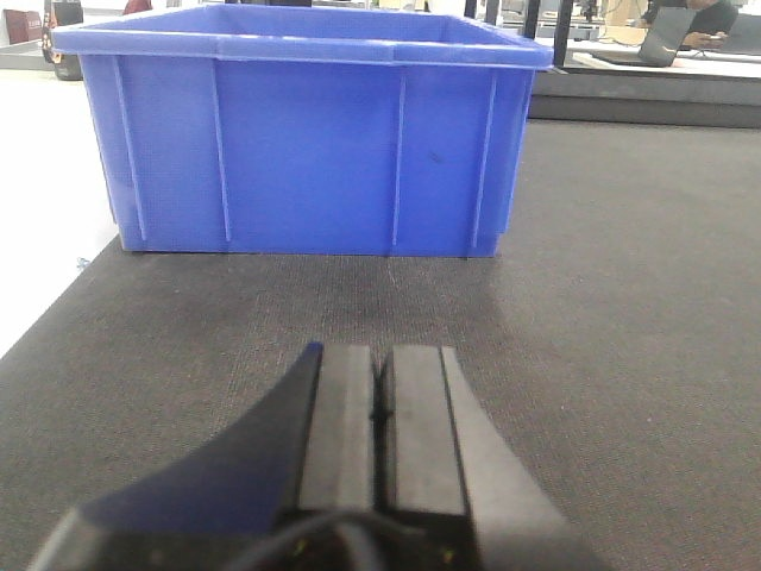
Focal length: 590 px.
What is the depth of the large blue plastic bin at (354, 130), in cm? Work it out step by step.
Real size ≈ 31.6 cm
Edges: (95, 126), (522, 133)
Size in the image = sqrt((522 - 95)^2 + (133 - 126)^2) = 427 px
Depth = focal length * real size / size in the image = 590 * 31.6 / 427 = 43.7 cm
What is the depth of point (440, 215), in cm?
47.8
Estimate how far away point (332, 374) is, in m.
0.10
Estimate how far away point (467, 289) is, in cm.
44.6
